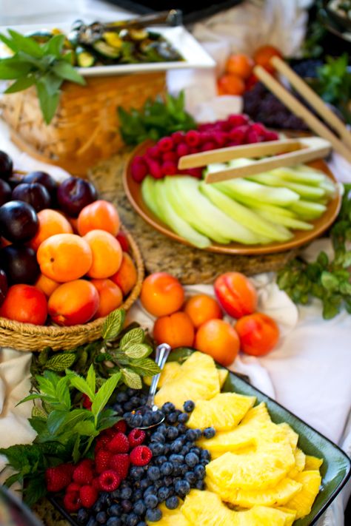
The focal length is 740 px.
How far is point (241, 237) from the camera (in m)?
1.047
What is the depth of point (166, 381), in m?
0.903
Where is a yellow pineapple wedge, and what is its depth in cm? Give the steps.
Position in the image: (258, 494)
Opposite edges: (208, 488), (299, 490)
Apparent size = sqrt((299 - 208)**2 + (490 - 488)**2) = 91 px
Actual size ~ 9.8 cm
Distance = focal length * actual size / apparent size = 740 * 9.8 / 91 = 79.7 cm
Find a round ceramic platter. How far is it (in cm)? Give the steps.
Position in the image: (232, 246)
Opposite edges: (130, 202), (326, 228)
Apparent size = sqrt((326 - 130)**2 + (228 - 202)**2) = 198 px
Actual size ~ 29.2 cm
Distance = focal length * actual size / apparent size = 740 * 29.2 / 198 = 109.1 cm
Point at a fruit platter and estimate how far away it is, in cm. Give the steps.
Position in the image: (233, 200)
Opposite edges: (124, 174), (337, 212)
Apparent size = sqrt((337 - 124)**2 + (212 - 174)**2) = 216 px
Actual size ~ 32.2 cm
Distance = focal length * actual size / apparent size = 740 * 32.2 / 216 = 110.3 cm
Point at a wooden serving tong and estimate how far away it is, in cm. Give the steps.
Position in the image: (259, 150)
Opposite edges: (178, 166), (330, 147)
Apparent size = sqrt((330 - 178)**2 + (166 - 147)**2) = 153 px
Actual size ~ 23.1 cm
Distance = focal length * actual size / apparent size = 740 * 23.1 / 153 = 111.7 cm
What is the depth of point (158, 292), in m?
0.979
